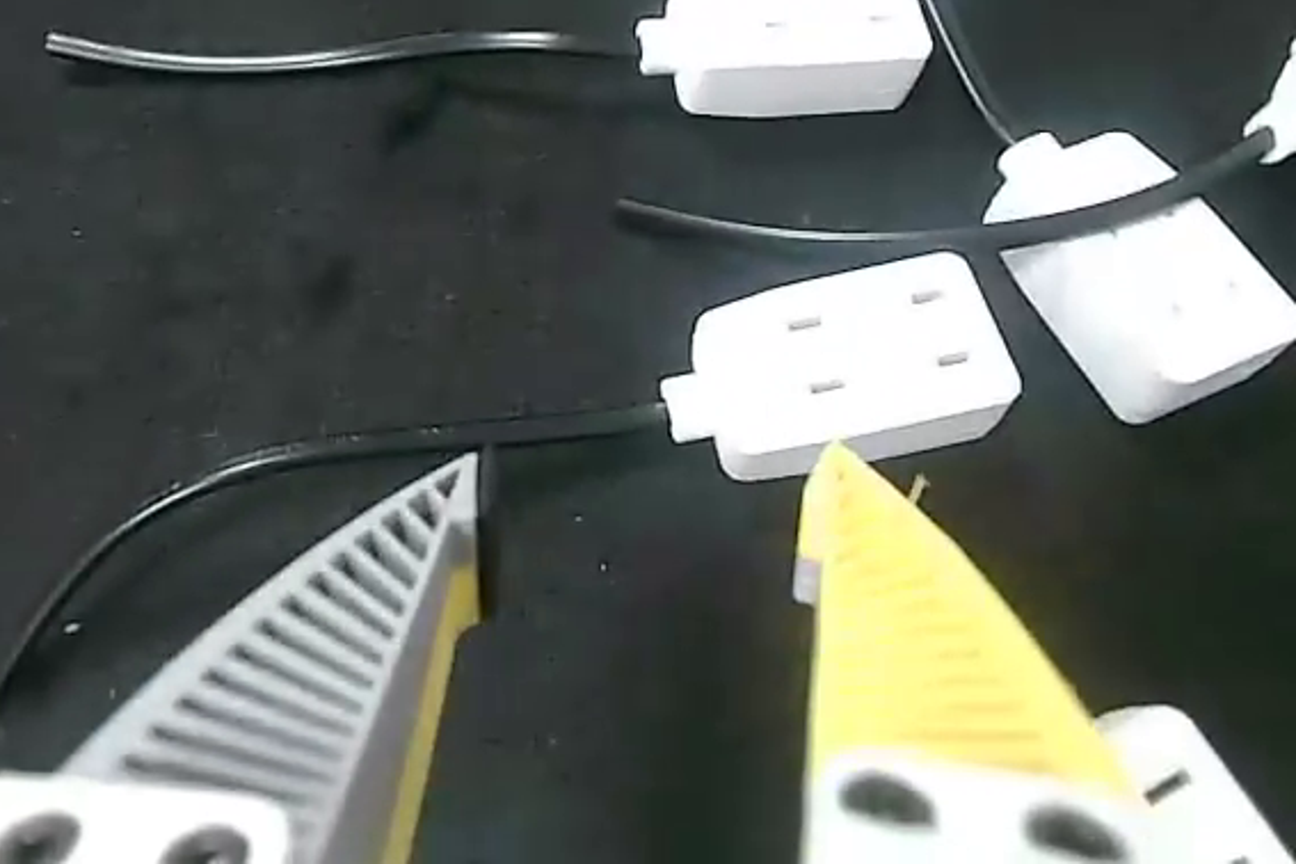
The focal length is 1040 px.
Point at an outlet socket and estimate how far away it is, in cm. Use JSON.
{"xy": [840, 366], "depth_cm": 17.6}
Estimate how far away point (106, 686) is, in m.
0.17
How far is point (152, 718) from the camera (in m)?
0.08
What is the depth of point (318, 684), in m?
0.09
